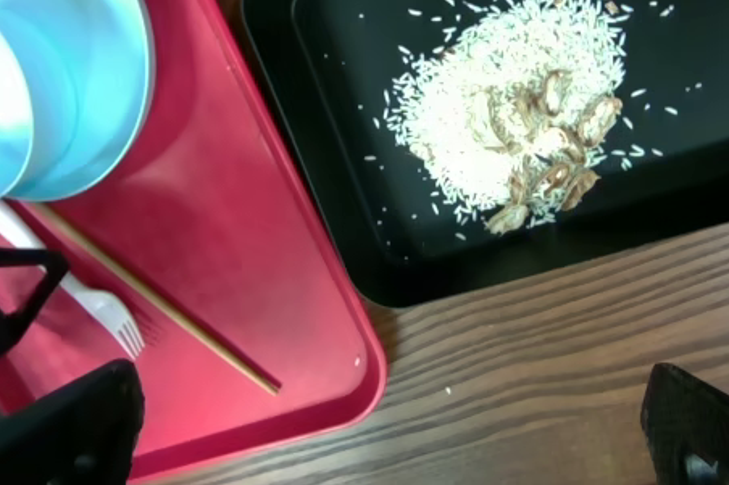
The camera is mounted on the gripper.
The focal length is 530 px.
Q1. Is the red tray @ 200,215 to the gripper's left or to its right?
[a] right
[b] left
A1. [b]

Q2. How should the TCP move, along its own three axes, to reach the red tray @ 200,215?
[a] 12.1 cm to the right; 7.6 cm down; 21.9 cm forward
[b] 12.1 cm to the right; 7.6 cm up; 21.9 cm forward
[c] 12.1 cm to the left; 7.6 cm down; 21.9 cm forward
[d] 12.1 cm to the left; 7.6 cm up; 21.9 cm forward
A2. [c]

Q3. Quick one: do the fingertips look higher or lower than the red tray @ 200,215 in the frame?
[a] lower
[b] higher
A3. [a]

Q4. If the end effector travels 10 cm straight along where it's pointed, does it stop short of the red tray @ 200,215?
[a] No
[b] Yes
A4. [b]

